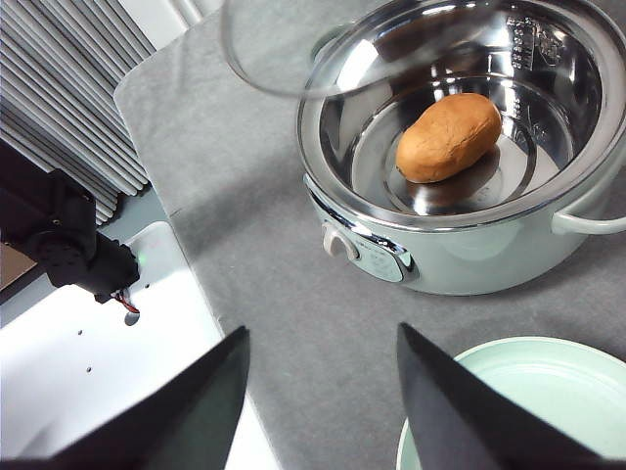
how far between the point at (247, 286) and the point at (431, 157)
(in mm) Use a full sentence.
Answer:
The point at (247, 286) and the point at (431, 157) sit about 232 mm from each other.
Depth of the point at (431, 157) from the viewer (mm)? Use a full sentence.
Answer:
The point at (431, 157) appears at a camera distance of 359 mm.
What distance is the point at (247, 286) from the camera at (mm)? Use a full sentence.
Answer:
The range from the camera to the point at (247, 286) is 468 mm.
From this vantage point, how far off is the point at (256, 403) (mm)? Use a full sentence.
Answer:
The range from the camera to the point at (256, 403) is 406 mm.
